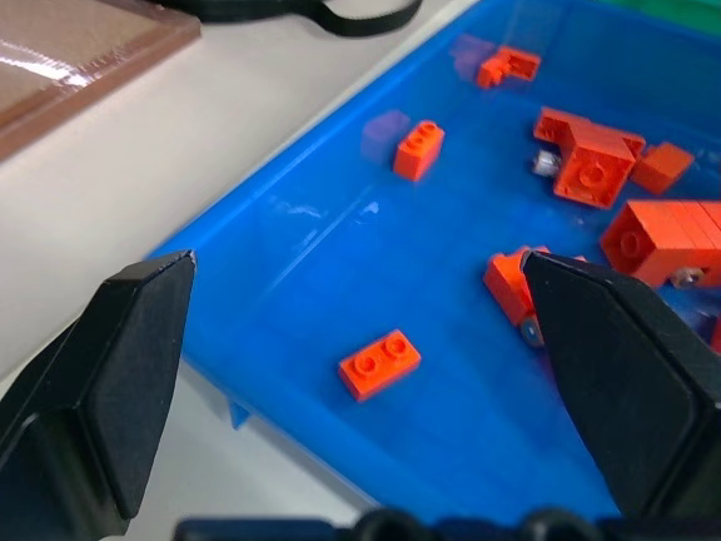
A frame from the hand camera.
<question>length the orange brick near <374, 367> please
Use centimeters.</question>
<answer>2.9</answer>
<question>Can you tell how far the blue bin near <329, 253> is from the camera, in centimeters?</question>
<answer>23.2</answer>
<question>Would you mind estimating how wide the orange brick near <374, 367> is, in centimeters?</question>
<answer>1.6</answer>
